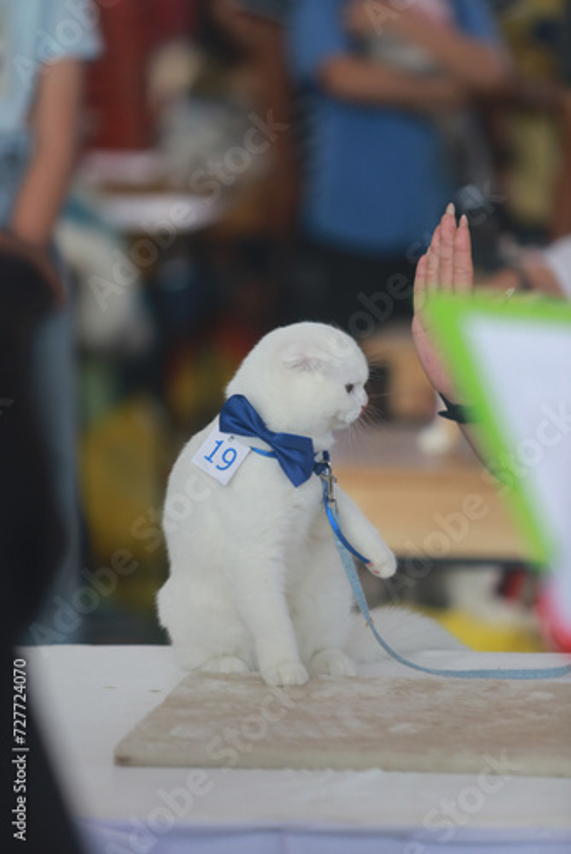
gripper aperture needed for the number tag at <221, 456>? A rough figure will do. Spell it out.
five centimetres

Give me the range from the camera to the number tag at <221, 456>. A rough figure will do. Spell it out.
one hundred sixty-eight centimetres

Depth reading at the blue bow tie at <277, 441>? A rough figure will do. Spell it out.
one hundred sixty-seven centimetres

